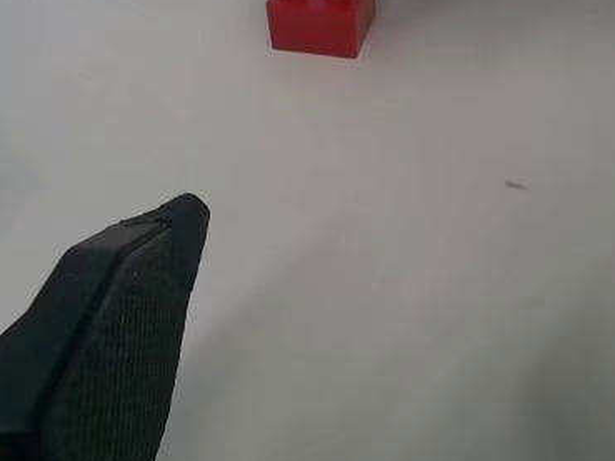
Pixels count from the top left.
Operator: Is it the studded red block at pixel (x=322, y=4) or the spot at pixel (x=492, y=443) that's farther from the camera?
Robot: studded red block at pixel (x=322, y=4)
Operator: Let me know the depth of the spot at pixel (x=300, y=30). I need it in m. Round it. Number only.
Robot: 0.21
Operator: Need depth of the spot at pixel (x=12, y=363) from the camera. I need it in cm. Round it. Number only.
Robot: 7
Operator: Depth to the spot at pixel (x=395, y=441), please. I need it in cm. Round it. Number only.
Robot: 13
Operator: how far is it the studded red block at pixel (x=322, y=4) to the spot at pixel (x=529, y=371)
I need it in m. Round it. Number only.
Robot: 0.13
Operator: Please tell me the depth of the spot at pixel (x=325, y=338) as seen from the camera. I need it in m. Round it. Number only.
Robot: 0.14
